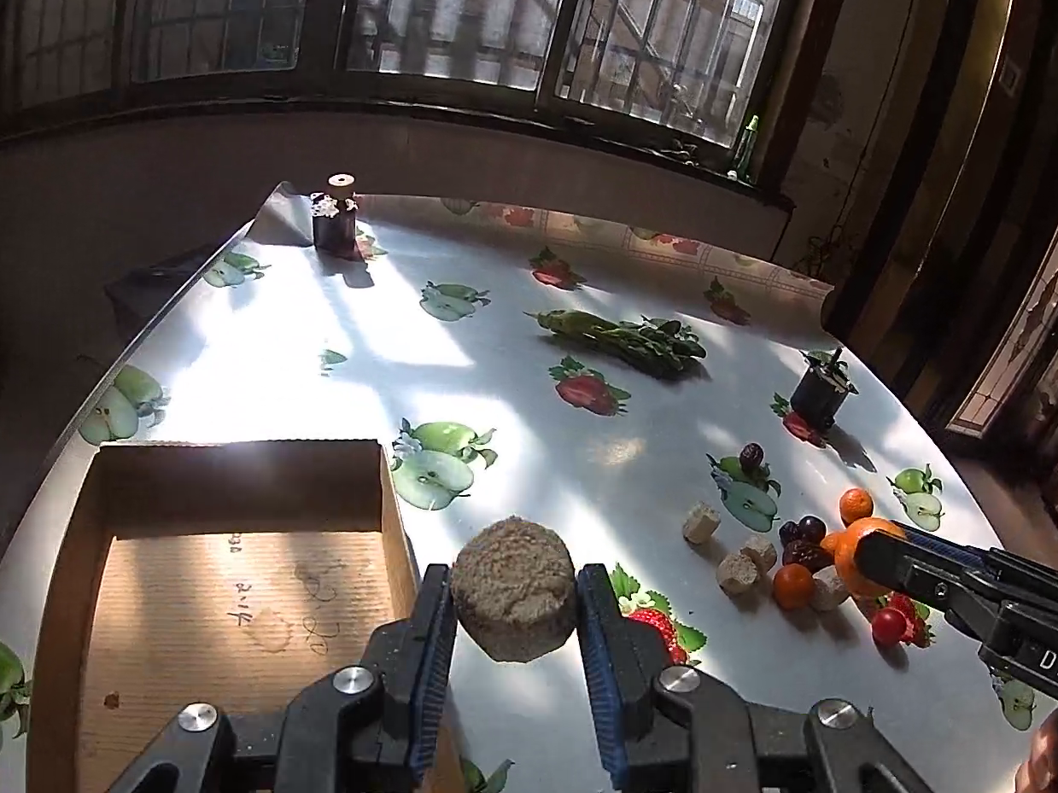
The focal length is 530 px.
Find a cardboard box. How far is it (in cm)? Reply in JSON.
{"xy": [218, 574], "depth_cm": 26.3}
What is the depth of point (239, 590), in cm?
26.0
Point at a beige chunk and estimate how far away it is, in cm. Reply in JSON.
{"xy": [511, 581], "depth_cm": 10.9}
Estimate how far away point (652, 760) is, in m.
0.06
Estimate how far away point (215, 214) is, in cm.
114.0
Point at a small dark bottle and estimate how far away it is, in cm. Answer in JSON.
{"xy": [825, 385], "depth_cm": 50.8}
